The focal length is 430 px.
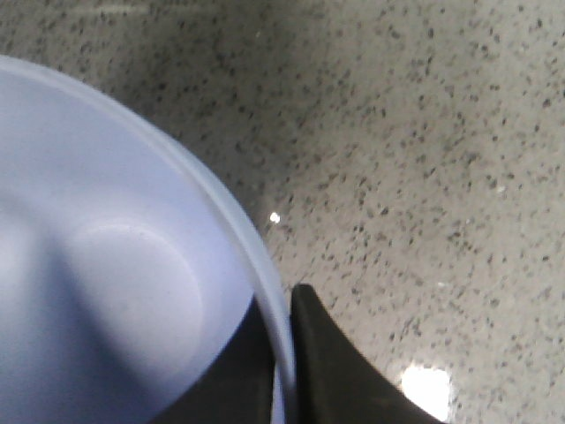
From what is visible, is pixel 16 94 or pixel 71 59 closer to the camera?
pixel 16 94

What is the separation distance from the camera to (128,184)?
13.4 centimetres

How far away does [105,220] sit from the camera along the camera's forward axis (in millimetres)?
145

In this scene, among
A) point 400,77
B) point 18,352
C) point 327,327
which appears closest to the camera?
point 327,327

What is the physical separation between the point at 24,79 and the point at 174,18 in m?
0.083

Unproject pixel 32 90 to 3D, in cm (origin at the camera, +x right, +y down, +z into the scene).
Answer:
(-6.3, -2.8, 10.8)

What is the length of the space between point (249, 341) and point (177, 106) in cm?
11.6

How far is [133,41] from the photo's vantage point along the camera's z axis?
174 millimetres

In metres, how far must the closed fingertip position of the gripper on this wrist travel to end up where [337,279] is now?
0.060

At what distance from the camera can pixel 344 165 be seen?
171mm

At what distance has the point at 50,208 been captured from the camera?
0.471 ft

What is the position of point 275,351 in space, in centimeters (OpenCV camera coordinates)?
(-0.2, 3.0, 8.6)

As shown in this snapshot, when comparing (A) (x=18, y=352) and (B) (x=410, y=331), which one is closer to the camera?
(A) (x=18, y=352)

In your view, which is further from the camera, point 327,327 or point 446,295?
point 446,295

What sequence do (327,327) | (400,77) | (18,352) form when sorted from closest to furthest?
(327,327) → (18,352) → (400,77)

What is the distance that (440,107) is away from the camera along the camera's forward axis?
0.545ft

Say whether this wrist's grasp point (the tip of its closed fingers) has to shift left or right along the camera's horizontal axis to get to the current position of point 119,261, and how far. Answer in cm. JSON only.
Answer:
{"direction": "left", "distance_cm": 5.7}

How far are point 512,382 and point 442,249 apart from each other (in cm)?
5.8

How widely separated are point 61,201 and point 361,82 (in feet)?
0.379

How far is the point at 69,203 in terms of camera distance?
142 millimetres

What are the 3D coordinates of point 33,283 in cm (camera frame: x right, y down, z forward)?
(-8.6, 2.7, 14.8)

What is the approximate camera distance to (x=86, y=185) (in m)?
0.137

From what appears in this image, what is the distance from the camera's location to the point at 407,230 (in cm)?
17.0

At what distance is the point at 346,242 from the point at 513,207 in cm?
6.4

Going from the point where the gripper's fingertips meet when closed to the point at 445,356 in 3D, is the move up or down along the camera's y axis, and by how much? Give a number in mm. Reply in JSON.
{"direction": "down", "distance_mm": 29}

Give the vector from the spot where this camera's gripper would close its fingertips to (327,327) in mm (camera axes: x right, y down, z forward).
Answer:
(8, -6, -26)

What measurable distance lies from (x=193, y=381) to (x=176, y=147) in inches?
3.12
